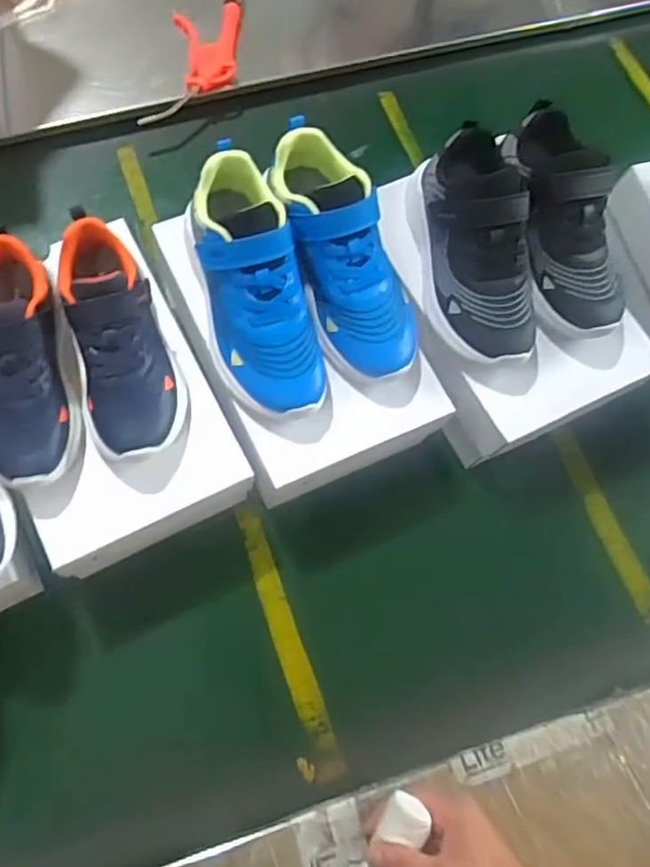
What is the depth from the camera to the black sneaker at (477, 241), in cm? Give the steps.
Edge pixels: (467, 122), (493, 361)
Physical size across the view ≈ 21.8 cm
Apparent size = √((493 − 467)² + (361 − 122)²) = 240 px
Focal length ≈ 640 px
Distance = focal length × physical size / apparent size = 640 × 21.8 / 240 = 58.1 cm
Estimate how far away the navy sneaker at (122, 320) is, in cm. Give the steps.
Edge pixels: (72, 210), (154, 453)
Physical size across the view ≈ 21.0 cm
Apparent size = √((154 − 72)² + (453 − 210)²) = 256 px
Distance = focal length × physical size / apparent size = 640 × 21.0 / 256 = 52.5 cm
